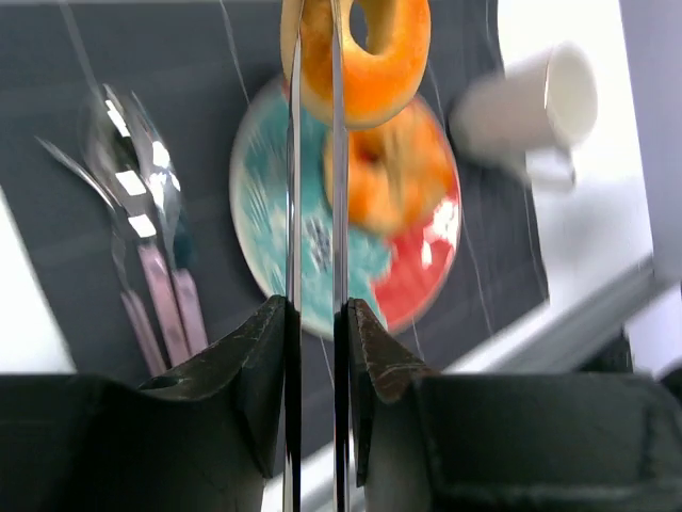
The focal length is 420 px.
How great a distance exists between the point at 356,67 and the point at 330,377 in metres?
0.241

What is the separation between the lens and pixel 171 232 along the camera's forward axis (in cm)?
28.1

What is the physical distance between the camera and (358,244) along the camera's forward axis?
0.353 metres

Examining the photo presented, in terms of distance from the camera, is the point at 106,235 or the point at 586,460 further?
the point at 106,235

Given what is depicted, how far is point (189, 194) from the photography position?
289mm

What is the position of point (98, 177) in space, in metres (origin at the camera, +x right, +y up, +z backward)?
(-0.141, 0.050, -0.250)

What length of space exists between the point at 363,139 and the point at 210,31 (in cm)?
13.4

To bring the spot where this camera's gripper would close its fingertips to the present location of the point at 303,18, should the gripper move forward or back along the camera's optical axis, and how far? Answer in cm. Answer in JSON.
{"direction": "forward", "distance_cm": 4.7}

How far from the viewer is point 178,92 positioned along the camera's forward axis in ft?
0.931

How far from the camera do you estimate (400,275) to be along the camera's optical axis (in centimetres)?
37.1

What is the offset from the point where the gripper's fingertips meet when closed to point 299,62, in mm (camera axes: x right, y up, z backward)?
(-10, 112, -50)

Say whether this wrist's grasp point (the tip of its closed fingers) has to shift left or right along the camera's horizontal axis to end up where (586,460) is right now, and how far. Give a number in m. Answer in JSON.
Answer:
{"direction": "right", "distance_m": 0.023}

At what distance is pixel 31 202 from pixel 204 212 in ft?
0.329

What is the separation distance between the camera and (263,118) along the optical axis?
11.52 inches

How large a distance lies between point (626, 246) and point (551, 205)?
0.198 metres

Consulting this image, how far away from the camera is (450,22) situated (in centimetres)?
41.3

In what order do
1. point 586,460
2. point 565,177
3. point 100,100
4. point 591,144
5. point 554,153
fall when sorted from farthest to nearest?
point 591,144 > point 565,177 > point 554,153 > point 100,100 > point 586,460

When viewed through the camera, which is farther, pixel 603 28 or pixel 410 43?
pixel 603 28

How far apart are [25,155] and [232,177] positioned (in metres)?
0.118

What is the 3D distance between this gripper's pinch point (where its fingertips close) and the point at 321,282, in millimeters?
181

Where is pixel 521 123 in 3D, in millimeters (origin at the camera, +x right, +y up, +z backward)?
(155, 112, -342)

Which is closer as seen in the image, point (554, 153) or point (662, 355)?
point (554, 153)

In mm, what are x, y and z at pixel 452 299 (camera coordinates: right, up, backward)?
(120, -39, -420)

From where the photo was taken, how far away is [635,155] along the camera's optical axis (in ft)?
2.025

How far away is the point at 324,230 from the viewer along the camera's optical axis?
0.336m

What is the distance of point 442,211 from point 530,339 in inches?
8.62

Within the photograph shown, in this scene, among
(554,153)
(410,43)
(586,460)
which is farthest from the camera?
(554,153)
